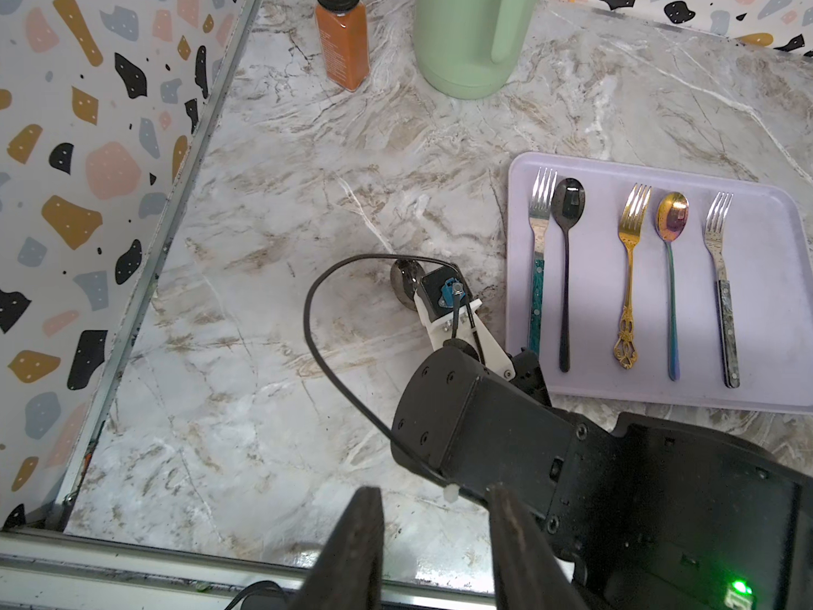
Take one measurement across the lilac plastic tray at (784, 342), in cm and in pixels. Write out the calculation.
Physical span ≈ 27.0 cm
Edges: (663, 402), (683, 173)
Span in the image = √((683 - 663)² + (402 - 173)²) = 230 px
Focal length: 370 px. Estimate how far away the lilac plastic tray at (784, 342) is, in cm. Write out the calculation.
Depth = focal length · physical span / span in the image = 370 · 27.0 / 230 = 43.4 cm
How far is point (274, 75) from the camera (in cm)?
44.9
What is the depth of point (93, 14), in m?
0.324
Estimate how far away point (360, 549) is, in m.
0.072
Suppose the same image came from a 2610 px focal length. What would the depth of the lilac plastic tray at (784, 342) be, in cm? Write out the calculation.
Depth = focal length · physical span / span in the image = 2610 · 27.0 / 230 = 306.4 cm
